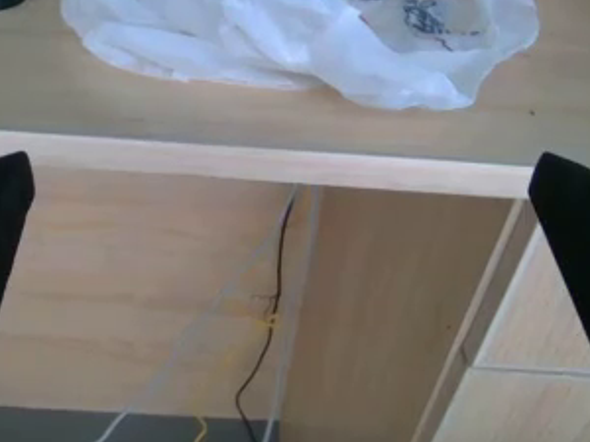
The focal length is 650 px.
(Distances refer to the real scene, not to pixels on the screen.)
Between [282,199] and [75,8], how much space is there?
19.95 inches

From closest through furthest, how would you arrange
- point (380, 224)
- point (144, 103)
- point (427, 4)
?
point (144, 103)
point (427, 4)
point (380, 224)

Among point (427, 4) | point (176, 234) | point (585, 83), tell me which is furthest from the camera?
point (176, 234)

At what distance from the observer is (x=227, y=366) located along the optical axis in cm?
103.8

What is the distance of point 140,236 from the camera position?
86.5 cm

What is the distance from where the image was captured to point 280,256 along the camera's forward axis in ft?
2.92

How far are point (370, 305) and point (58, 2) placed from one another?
37.1 centimetres

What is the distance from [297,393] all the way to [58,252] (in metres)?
0.41

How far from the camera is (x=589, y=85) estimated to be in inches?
14.85

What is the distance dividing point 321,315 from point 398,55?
0.56m

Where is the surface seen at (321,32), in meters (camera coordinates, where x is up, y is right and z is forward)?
(0.082, 0.010, 0.274)

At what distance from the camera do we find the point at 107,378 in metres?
1.05

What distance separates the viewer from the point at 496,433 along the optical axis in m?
0.44

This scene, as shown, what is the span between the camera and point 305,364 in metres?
0.89

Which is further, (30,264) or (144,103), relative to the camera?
(30,264)

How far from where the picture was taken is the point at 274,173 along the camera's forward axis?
28.3 cm

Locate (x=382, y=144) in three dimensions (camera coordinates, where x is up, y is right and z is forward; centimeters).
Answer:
(3.5, 3.8, 29.6)

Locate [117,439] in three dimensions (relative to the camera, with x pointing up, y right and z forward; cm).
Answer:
(-37.2, -30.7, 105.5)

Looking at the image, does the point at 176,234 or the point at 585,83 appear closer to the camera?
the point at 585,83

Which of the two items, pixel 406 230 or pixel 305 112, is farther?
pixel 406 230

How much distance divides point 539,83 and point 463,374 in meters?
0.18

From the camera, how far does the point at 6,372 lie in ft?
3.39

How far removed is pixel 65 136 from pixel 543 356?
0.992 feet
